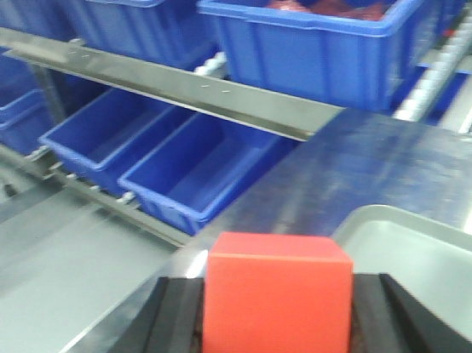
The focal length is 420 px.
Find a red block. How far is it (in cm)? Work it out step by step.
Position in the image: (277, 315)
Opposite edges: (203, 314), (350, 320)
Apparent size = √((350 - 203)² + (320 - 314)²) = 147 px
Physical size ≈ 3.6 cm
Distance = focal length · physical size / apparent size = 420 · 3.6 / 147 = 10.3 cm
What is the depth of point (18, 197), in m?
1.798
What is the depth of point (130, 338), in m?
0.092
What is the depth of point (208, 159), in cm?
146.2
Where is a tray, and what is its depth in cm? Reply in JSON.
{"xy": [460, 281], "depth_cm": 37.4}
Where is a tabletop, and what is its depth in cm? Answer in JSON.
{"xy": [366, 162], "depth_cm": 54.0}
